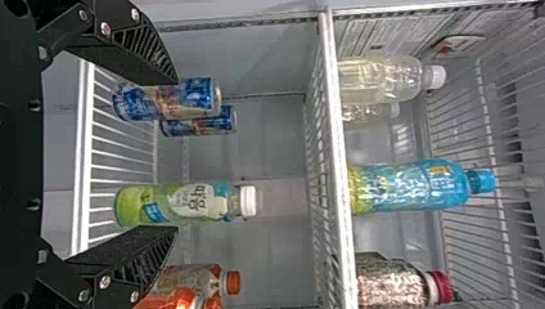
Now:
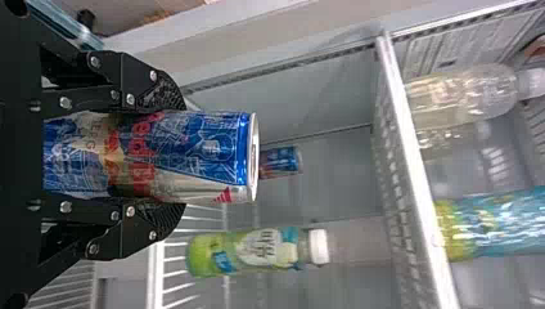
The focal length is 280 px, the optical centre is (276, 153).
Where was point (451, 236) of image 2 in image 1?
[357, 195]
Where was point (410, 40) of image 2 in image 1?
[349, 20]
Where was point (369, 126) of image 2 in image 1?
[303, 95]
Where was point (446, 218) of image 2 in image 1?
[355, 181]
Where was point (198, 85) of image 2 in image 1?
hidden
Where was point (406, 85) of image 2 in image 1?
[340, 63]
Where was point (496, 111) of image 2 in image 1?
[405, 96]
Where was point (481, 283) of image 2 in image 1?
[374, 234]
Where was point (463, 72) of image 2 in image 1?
[386, 59]
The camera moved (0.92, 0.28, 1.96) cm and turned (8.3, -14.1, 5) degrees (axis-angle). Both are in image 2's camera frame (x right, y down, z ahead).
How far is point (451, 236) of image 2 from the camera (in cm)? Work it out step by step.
Same point in image 1: (357, 195)
Lens distortion: small
Corrected for the turn = (357, 195) rotated by (-8.3, 14.1, -5) degrees = (450, 234)
Shift in y = 234 - 236 = -2 px, too small to triangulate
Depth ~ 27.3 cm
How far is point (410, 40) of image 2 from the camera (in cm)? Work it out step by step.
Same point in image 1: (349, 20)
Lens distortion: small
Corrected for the turn = (349, 20) rotated by (-8.3, 14.1, -5) degrees = (411, 48)
Shift in y = 48 - 40 = 8 px, too small to triangulate
Depth ~ 33.9 cm
